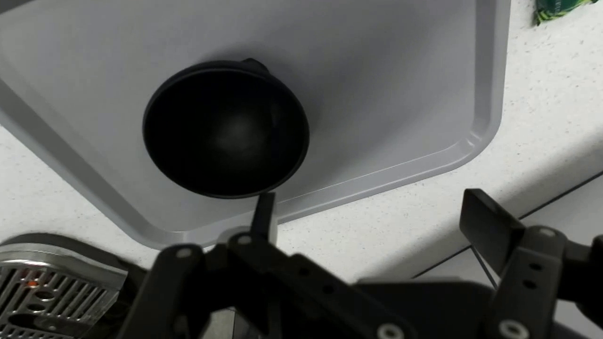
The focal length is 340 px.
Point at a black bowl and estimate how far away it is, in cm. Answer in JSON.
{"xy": [226, 131], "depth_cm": 27.9}
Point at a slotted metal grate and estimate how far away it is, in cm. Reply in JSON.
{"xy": [77, 301], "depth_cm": 41.1}
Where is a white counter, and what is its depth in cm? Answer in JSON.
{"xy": [541, 103], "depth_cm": 35.7}
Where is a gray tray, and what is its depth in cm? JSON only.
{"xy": [390, 89], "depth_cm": 32.1}
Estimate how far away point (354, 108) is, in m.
0.329
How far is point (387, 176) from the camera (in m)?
0.387
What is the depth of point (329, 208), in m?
0.400
